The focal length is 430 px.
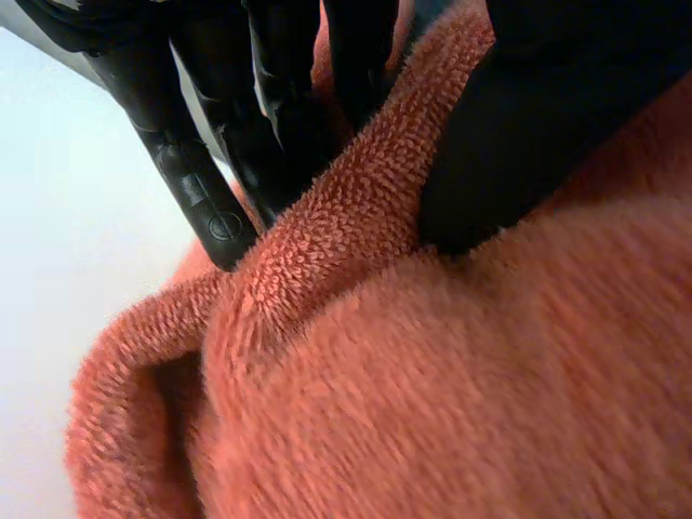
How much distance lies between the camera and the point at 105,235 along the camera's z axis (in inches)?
16.48

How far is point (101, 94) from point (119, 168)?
0.283ft

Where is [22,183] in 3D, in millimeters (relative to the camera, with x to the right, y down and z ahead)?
(-309, -76, 400)

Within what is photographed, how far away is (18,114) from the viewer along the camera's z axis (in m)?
0.408

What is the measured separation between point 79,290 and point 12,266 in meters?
0.057

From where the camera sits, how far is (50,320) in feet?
1.252

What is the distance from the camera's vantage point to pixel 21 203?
0.396 m

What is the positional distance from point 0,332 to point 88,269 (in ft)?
0.278

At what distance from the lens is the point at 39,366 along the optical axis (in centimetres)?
36.9

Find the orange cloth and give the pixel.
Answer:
(434, 378)

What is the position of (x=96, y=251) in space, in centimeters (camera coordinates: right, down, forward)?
(-24.4, -1.2, 41.2)

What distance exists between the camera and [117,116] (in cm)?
44.8

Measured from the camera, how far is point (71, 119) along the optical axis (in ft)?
1.394

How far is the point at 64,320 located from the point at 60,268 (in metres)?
0.050

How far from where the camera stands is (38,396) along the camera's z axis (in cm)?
36.2
